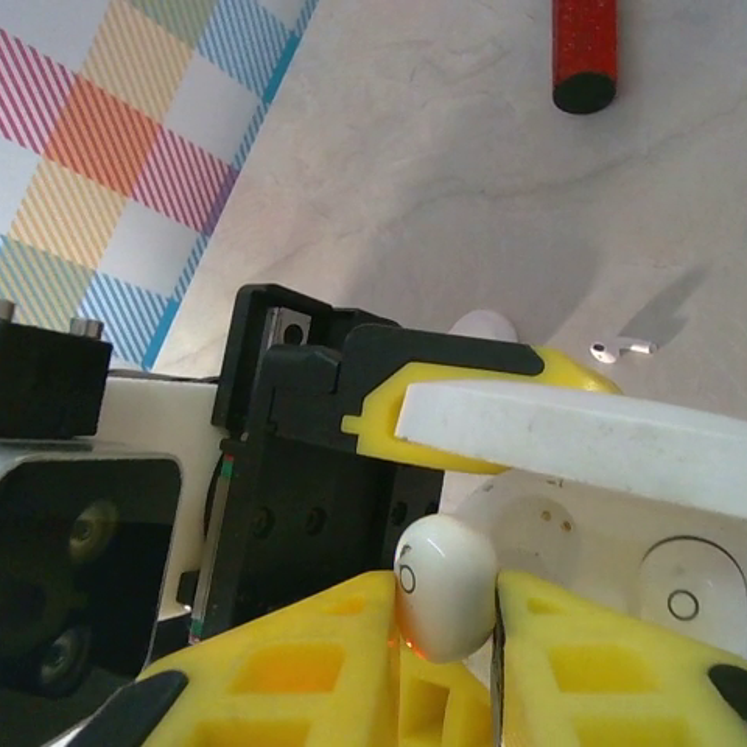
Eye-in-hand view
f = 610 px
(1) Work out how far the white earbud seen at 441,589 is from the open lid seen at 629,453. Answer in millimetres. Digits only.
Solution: 35
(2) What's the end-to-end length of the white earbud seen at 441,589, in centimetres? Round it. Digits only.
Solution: 2
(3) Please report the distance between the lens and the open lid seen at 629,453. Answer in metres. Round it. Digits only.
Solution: 0.06
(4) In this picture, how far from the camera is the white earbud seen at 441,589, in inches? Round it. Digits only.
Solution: 3
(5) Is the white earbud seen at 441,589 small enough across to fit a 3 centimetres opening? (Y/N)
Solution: Y
